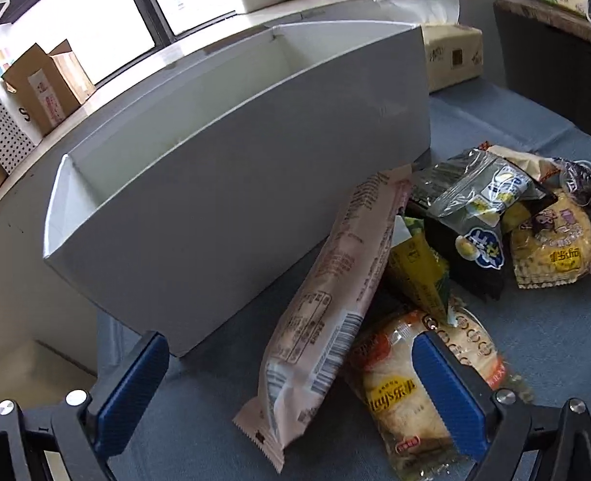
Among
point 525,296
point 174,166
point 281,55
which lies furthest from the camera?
point 281,55

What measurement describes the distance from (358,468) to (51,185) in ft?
1.55

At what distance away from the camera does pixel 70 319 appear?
1.519 ft

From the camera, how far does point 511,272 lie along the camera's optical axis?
15.7 centimetres

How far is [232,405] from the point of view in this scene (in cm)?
15.7

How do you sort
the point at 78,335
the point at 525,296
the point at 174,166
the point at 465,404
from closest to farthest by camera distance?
the point at 465,404 → the point at 174,166 → the point at 525,296 → the point at 78,335

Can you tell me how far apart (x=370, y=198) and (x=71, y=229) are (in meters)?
0.19

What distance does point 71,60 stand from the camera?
19.54 inches

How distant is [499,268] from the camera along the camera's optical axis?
140mm

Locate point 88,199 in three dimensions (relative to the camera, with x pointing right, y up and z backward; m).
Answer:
(-0.196, 0.040, -0.230)

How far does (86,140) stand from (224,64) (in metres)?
0.17

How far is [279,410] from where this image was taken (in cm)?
10.6

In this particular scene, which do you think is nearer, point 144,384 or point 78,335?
point 144,384

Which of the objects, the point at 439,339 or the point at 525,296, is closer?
the point at 439,339

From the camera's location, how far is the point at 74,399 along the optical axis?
0.06m

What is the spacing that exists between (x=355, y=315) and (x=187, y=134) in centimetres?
27.6

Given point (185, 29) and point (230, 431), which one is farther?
point (185, 29)

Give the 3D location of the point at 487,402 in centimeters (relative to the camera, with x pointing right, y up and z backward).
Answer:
(5.4, -4.5, -6.1)

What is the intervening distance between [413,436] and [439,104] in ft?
1.11

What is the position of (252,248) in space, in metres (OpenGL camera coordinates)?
(-0.026, -0.005, -0.178)

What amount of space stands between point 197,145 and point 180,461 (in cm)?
18.4

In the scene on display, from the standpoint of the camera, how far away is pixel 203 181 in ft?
0.45

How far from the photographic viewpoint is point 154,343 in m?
0.10
